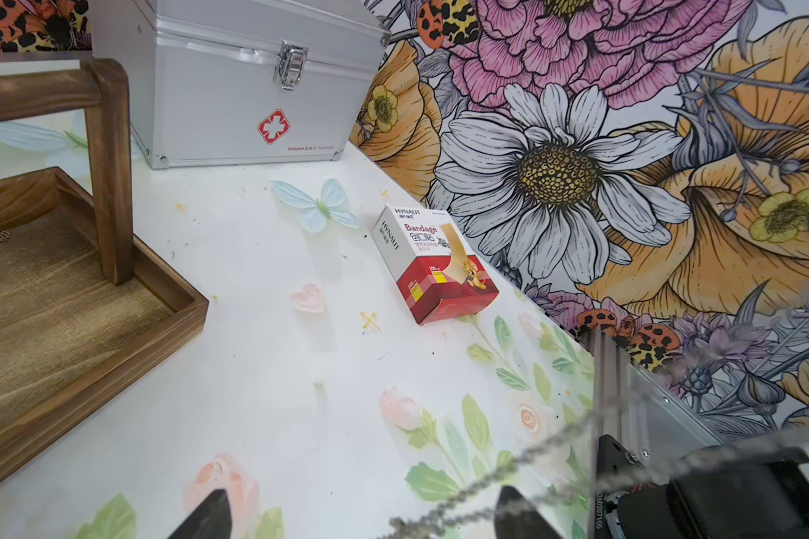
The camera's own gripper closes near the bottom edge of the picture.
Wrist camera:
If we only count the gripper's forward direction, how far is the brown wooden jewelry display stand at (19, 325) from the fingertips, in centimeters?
13.8 cm

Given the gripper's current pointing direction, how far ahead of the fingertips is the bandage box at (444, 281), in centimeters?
29.8 cm

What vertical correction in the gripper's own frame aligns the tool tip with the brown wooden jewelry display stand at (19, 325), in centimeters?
down 2.5 cm

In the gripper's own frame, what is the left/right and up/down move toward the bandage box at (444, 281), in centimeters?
right 8.4 cm; down 6.4 cm

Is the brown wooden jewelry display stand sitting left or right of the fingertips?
left

